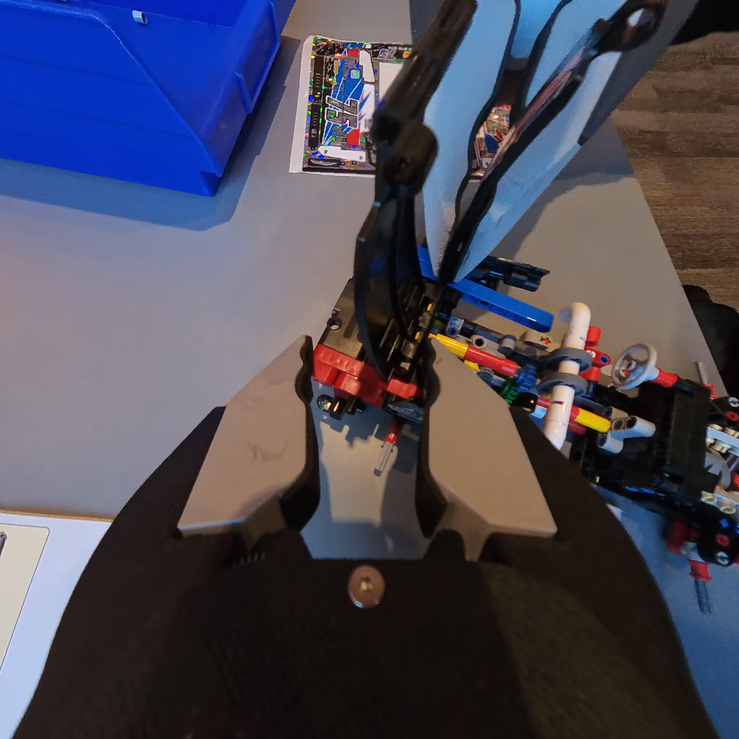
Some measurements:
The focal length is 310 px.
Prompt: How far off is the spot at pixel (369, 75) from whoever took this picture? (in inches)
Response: 10.7 inches

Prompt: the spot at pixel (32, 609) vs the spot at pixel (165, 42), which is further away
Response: The spot at pixel (165, 42)

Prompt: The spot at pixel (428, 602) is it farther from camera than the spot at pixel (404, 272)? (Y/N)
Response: N

